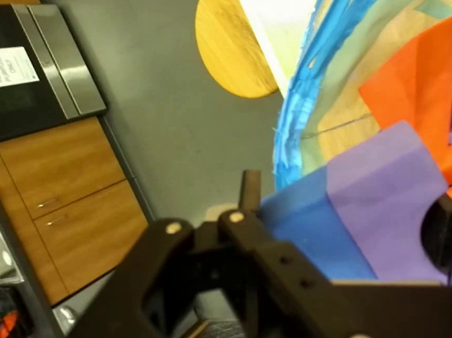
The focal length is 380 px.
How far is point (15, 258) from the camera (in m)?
1.85
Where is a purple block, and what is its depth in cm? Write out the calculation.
Pixel: (386, 183)
Edge pixels: (354, 239), (447, 187)
Size in pixels = sqrt((447 - 354)^2 + (239 - 187)^2) = 107 px
Real size: about 3.7 cm
Depth = focal length * real size / size in pixels = 380 * 3.7 / 107 = 13.1 cm
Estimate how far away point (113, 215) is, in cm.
224.9
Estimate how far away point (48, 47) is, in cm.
228.5
